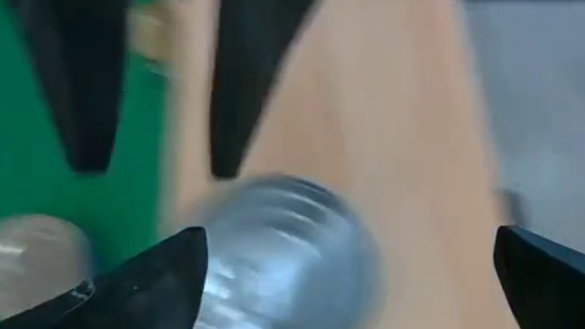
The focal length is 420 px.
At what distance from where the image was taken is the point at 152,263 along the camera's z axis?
83 mm

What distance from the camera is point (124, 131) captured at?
1.451 feet

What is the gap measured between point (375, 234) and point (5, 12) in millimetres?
511

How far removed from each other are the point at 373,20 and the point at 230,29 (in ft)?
0.72

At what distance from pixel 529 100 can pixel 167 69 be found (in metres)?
1.28

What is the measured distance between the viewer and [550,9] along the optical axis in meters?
1.49

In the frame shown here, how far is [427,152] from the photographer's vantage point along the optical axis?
10.14 inches

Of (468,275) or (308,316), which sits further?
(468,275)

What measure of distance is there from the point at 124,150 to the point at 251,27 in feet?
1.21

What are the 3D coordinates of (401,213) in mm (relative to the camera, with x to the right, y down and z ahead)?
(64, 29, 244)

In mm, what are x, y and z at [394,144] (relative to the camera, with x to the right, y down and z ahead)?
(64, -12, 261)

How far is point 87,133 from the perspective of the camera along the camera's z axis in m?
0.12

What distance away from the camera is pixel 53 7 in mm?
115

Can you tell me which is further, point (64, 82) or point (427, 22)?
point (427, 22)

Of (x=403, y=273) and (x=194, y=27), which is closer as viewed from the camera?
(x=403, y=273)

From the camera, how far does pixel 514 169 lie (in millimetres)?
1251

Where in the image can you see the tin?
(285, 276)

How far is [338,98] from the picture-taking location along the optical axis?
27.7 cm
